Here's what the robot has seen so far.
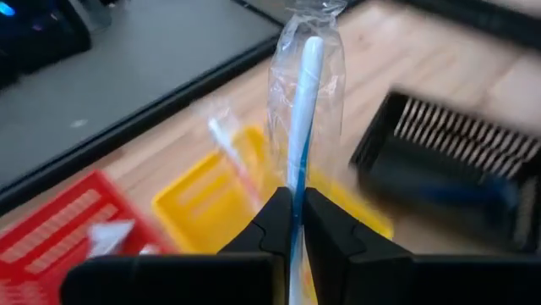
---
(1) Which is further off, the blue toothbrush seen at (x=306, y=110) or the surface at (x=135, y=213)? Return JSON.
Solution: {"estimate": "surface at (x=135, y=213)"}
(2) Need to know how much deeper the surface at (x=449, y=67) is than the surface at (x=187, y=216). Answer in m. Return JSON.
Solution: {"estimate_m": 0.113}
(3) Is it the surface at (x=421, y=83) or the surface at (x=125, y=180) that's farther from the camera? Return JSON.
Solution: {"estimate": "surface at (x=421, y=83)"}
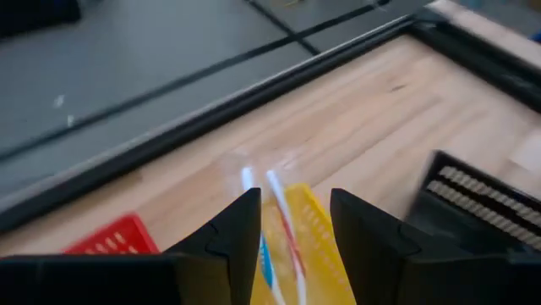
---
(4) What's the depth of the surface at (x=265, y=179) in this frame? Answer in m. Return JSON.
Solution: {"estimate_m": 0.299}
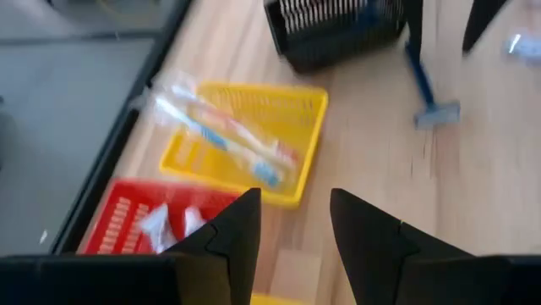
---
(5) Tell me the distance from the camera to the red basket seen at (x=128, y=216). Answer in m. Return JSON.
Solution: {"estimate_m": 0.295}
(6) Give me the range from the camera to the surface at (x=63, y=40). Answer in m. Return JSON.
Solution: {"estimate_m": 2.196}
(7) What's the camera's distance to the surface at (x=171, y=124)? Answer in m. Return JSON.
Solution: {"estimate_m": 0.298}
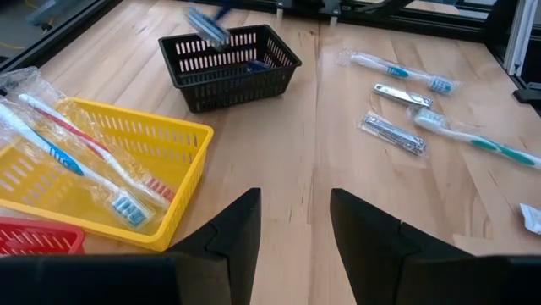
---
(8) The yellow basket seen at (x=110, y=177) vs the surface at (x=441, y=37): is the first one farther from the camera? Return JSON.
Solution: {"estimate": false}
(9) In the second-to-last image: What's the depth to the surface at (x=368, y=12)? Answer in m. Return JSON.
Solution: {"estimate_m": 0.339}
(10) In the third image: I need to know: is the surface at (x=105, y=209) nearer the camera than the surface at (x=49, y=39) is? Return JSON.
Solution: {"estimate": true}
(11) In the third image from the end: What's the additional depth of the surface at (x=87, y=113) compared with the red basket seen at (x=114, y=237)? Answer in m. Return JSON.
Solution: {"estimate_m": 1.155}
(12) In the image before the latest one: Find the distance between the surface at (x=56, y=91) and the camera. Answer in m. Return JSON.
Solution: {"estimate_m": 1.926}
